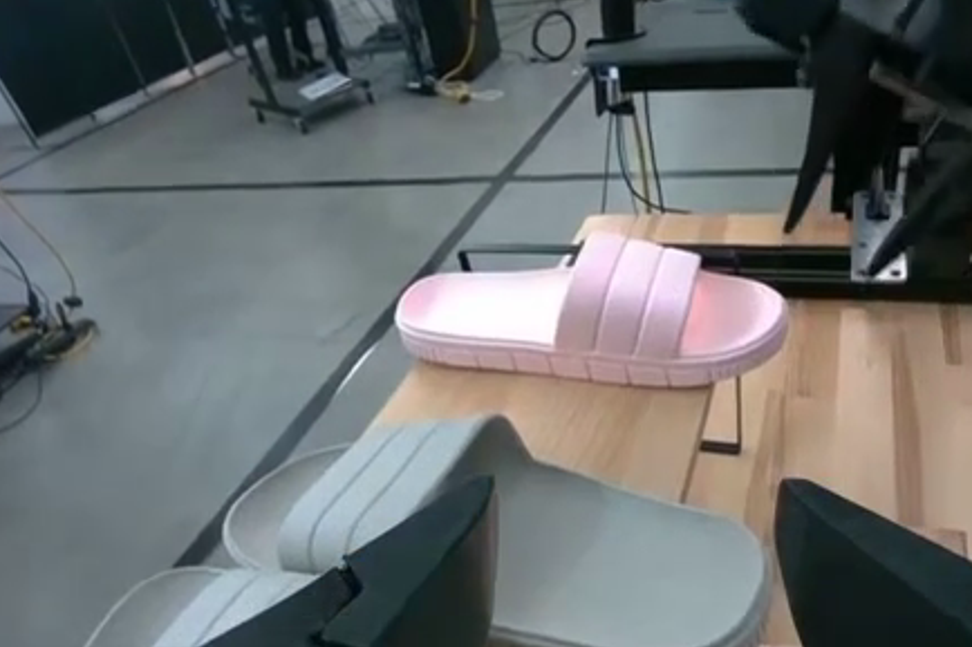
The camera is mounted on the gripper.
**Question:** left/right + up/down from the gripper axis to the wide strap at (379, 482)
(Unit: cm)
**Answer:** left by 9.6 centimetres, down by 9.5 centimetres

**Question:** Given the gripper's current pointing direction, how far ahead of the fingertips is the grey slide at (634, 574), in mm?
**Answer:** 156 millimetres

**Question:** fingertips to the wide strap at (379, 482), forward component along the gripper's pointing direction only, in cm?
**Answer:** 18.7 centimetres

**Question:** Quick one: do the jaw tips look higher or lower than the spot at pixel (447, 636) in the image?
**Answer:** higher

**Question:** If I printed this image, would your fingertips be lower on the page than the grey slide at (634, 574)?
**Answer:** no

